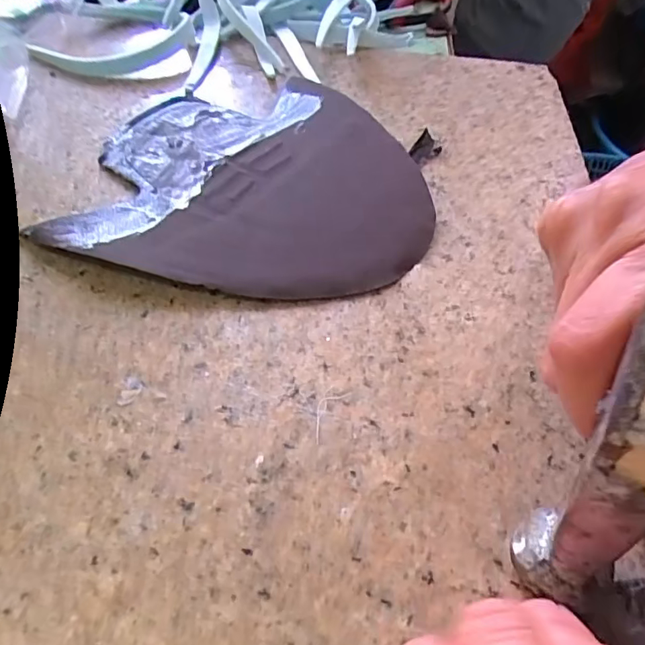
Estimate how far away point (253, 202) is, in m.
0.256
